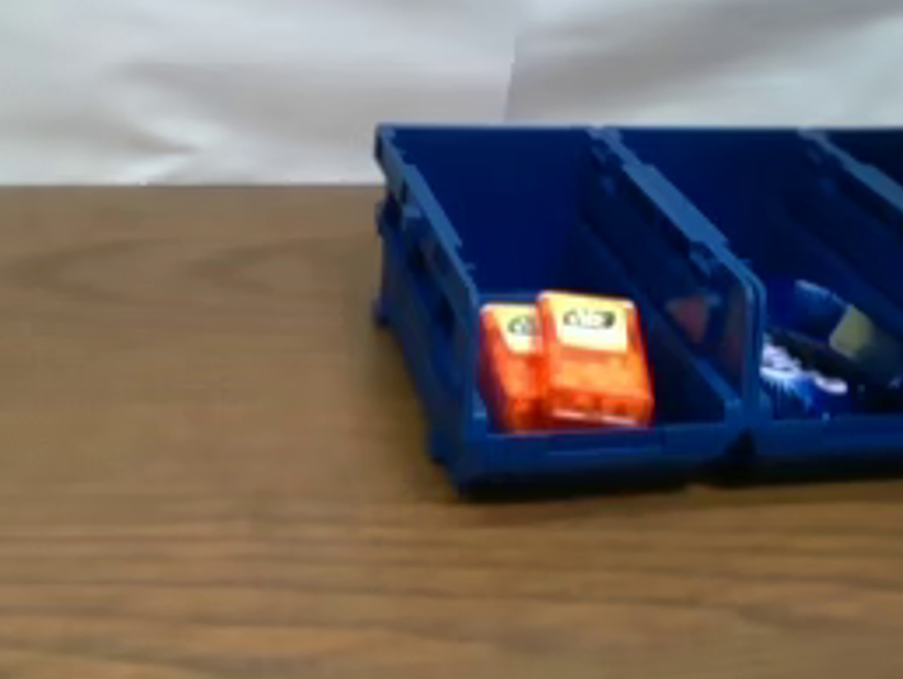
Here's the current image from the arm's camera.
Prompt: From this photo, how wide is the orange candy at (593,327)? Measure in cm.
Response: Around 3.5 centimetres, I'd say.

